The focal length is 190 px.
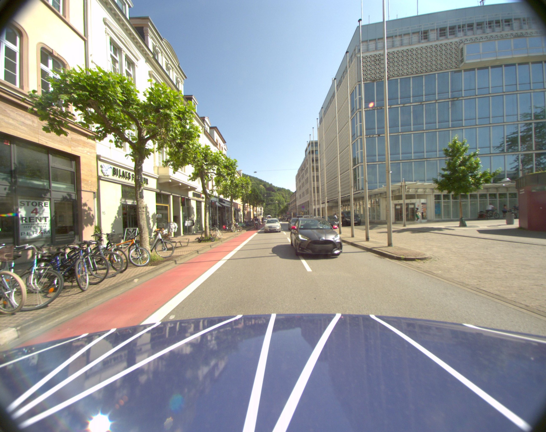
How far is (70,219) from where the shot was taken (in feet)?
29.8

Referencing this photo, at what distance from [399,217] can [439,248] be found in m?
16.6

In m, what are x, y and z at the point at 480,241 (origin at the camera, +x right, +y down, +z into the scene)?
(10.51, 1.18, 9.78)

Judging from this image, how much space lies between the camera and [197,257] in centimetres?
892

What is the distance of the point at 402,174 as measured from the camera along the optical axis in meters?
28.8

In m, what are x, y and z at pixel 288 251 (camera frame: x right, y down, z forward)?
(0.69, 1.60, 9.29)

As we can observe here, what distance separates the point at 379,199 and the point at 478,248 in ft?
64.1

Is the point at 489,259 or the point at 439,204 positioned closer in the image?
the point at 489,259

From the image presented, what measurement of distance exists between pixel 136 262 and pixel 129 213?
810cm

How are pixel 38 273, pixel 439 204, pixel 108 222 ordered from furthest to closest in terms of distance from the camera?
pixel 439 204, pixel 108 222, pixel 38 273

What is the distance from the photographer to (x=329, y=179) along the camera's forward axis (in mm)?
45598

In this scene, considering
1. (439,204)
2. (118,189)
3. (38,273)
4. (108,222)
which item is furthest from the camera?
(439,204)

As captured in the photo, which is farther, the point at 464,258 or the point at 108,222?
the point at 108,222

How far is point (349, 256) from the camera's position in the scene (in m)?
7.80

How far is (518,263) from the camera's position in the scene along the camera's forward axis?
19.5 feet

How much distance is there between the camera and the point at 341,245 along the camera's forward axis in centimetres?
1071

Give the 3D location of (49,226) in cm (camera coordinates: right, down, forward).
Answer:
(-931, 34, 796)

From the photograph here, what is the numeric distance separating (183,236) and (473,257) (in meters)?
19.8

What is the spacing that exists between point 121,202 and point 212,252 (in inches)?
272

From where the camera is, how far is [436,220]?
22.7 meters

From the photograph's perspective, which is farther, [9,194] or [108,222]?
[108,222]

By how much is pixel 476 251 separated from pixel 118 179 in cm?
1823

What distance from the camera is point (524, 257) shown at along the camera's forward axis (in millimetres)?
6632
